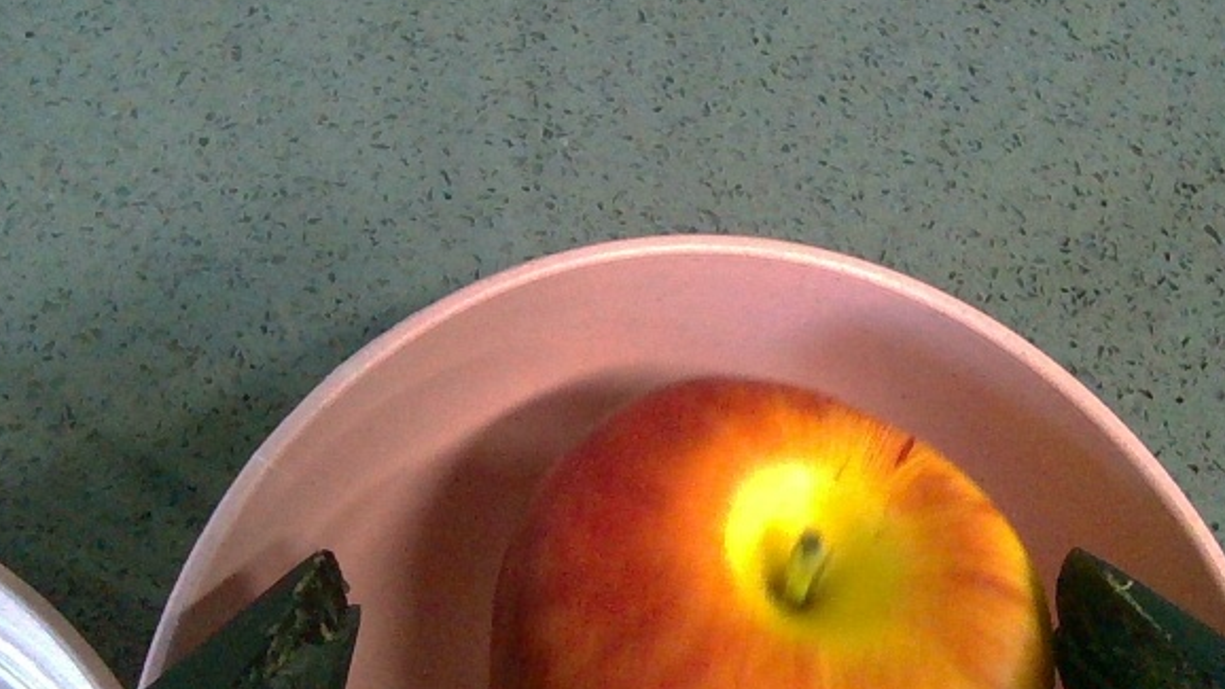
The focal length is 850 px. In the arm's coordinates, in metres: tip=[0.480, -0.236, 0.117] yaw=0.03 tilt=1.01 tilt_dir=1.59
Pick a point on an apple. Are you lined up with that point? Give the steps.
Apple: at (770, 639)
Going straight down, the gripper lands at: (684, 563)
Gap right in the image ~ 0.008 m
Gap up in the image ~ -0.011 m
Image right, in the arm's axes = (cos(yaw), sin(yaw)) = (cos(0.03), sin(0.03)) = (1.000, 0.030)
Image up, in the arm's axes = (-sin(yaw), cos(yaw)) = (-0.030, 1.000)
Move = gap right * image right + gap up * image up = 0.008 * (1.000, 0.030) + (-0.011) * (-0.030, 1.000) = (0.008, -0.011) m
New position = tip + move = (0.480, -0.236) + (0.008, -0.011) = (0.488, -0.247) m
Length of the move = sqrt(0.008**2 + (-0.011)**2) = 0.014 m
Lined up (within 0.02 m)? 0.014 < 0.02, so yes
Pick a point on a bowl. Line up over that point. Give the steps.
Bowl: at (444, 416)
Going straight down, the gripper lands at: (684, 563)
Gap right in the image ~ -0.033 m
Gap up in the image ~ 0.026 m
Image right, in the arm's axes = (cos(yaw), sin(yaw)) = (cos(0.03), sin(0.03)) = (1.000, 0.030)
Image up, in the arm's axes = (-sin(yaw), cos(yaw)) = (-0.030, 1.000)
Move = gap right * image right + gap up * image up = -0.033 * (1.000, 0.030) + 0.026 * (-0.030, 1.000) = (-0.034, 0.025) m
New position = tip + move = (0.480, -0.236) + (-0.034, 0.025) = (0.446, -0.211) m
Length of the move = sqrt((-0.034)**2 + 0.025**2) = 0.042 m
Lined up to begin with (within 0.02 m)? 0.042 >= 0.02, so no
